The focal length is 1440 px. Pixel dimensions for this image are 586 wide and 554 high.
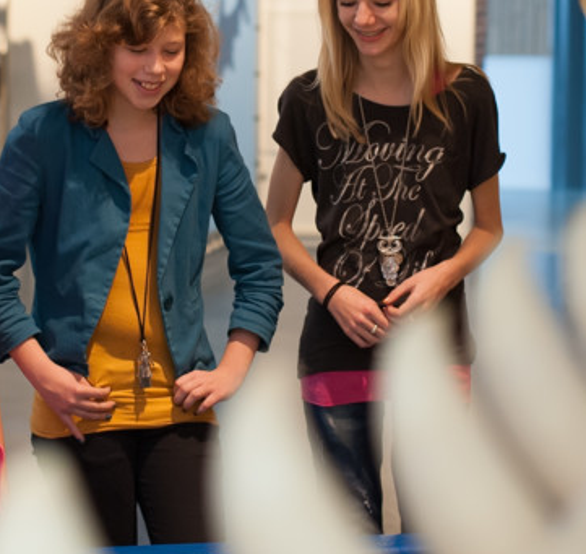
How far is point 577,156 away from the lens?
12.7 meters

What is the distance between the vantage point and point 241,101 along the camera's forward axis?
27.8 feet

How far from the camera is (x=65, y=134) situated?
2.02m

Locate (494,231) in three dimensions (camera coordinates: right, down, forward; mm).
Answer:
(318, -72, 2278)

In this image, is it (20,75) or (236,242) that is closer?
(236,242)

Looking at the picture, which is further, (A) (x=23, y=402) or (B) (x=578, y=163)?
(B) (x=578, y=163)

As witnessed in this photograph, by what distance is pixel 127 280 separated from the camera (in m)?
2.05

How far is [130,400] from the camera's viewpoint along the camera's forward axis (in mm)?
2028

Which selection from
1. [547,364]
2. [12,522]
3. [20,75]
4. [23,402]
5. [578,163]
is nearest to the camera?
[12,522]

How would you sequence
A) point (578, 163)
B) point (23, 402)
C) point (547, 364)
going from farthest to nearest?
point (578, 163)
point (23, 402)
point (547, 364)

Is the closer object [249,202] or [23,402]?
[249,202]

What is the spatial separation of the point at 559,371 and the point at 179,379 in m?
1.48

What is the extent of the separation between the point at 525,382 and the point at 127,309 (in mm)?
1520

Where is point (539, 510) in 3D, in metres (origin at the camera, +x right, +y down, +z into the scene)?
(0.08, 0.08, 0.48)

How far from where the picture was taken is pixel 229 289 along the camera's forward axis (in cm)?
733

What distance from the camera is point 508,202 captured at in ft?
38.1

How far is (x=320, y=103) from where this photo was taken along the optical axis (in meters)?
2.21

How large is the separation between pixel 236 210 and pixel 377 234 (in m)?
0.22

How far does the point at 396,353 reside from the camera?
49 centimetres

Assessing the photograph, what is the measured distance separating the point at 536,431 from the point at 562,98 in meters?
12.5

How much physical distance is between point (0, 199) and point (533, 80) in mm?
11758

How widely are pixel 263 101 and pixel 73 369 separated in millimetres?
6995

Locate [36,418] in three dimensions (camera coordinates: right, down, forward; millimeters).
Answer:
(-361, 198, 2036)
